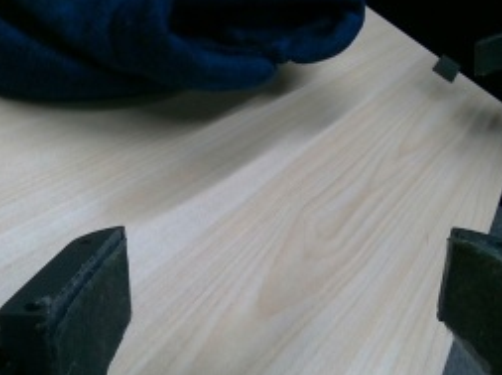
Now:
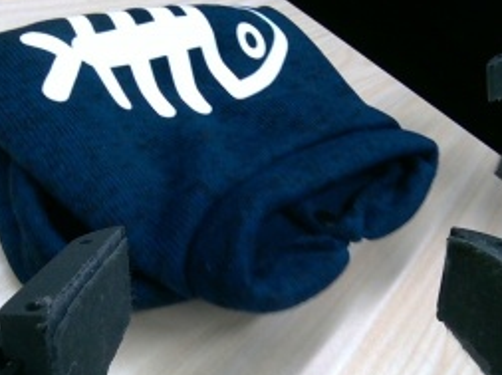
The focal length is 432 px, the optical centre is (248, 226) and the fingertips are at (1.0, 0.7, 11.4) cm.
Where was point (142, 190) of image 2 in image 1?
out of view
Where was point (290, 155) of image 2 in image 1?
out of view
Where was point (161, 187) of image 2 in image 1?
out of view
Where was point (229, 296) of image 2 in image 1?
[149, 50]
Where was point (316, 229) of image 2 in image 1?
[241, 45]
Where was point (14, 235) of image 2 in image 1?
out of view
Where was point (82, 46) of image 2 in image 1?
out of view
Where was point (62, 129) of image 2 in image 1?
out of view
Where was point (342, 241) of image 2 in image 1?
[269, 60]
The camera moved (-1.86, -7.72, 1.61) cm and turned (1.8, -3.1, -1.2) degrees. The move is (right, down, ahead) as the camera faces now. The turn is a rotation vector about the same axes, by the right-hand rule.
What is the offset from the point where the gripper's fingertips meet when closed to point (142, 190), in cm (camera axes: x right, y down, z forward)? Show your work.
In image 1: out of view, so can't triangulate
Depth by eye ≈ 15.2 cm
Right of the camera = (x - centre x) × depth / focal length = (142 - 248) × 15.2 / 432 = -3.7 cm
Down from the camera = (y - centre y) × depth / focal length = (190 - 226) × 15.2 / 432 = -1.3 cm
Offset = (right, down, depth) - fingertips = (-3.7, -1.3, 15.2) - (1.0, 0.7, 11.4) = (-4.7, -2.0, 3.8) cm
Is that point where the fingertips would close? no
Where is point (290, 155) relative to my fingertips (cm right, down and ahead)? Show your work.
In image 1: out of view, so can't triangulate
Depth by eye ≈ 18.5 cm
Right of the camera = (x - centre x) × depth / focal length = (290 - 248) × 18.5 / 432 = 1.8 cm
Down from the camera = (y - centre y) × depth / focal length = (155 - 226) × 18.5 / 432 = -3.0 cm
Offset = (right, down, depth) - fingertips = (1.8, -3.0, 18.5) - (1.0, 0.7, 11.4) = (0.8, -3.7, 7.1) cm
Is that point where the fingertips would close? no
